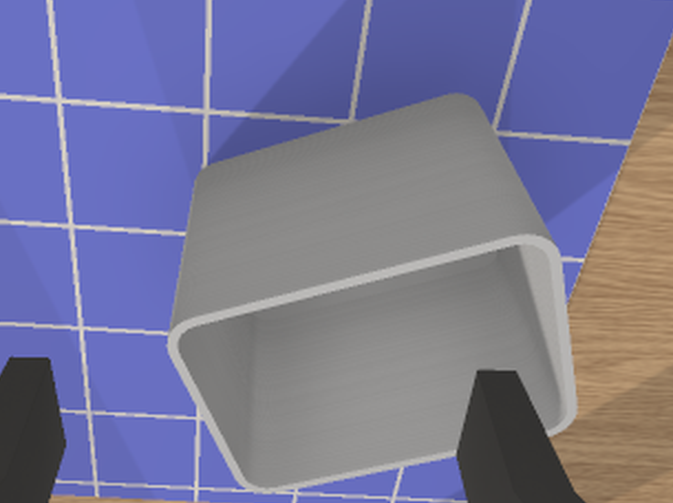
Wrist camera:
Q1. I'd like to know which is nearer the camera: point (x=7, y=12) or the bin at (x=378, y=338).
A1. Point (x=7, y=12), by the look of it.

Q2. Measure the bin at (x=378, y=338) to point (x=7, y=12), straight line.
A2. Looks like 163 millimetres.

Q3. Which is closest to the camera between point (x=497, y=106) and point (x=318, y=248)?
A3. Point (x=318, y=248) is closer to the camera.

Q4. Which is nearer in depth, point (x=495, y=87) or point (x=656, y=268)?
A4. Point (x=495, y=87) is in front.

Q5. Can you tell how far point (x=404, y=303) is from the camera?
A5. 289 millimetres or so.

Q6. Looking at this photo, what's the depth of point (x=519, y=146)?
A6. Somewhere near 271 millimetres.

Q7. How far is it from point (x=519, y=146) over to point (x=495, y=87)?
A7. approx 24 millimetres

